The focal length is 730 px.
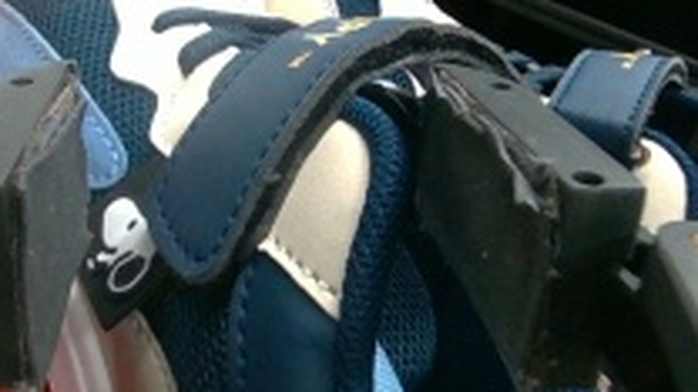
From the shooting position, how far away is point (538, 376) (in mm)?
87

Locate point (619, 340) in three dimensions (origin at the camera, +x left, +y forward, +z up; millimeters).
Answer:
(-27, 82, -14)

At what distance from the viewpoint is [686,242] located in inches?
3.03

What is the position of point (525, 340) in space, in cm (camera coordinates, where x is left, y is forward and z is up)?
(-1.9, 8.7, -1.6)

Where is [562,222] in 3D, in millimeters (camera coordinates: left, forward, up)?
(-21, 79, -2)

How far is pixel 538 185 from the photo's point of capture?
8.2cm

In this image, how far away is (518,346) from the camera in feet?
0.289

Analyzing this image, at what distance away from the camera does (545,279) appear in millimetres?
82

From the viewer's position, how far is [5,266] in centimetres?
7.4

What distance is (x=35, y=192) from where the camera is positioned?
3.06 inches

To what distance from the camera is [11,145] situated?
0.253ft

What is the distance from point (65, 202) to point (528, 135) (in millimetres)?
57

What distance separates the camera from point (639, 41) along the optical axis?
1237 mm

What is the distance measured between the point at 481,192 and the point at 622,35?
1.252 m
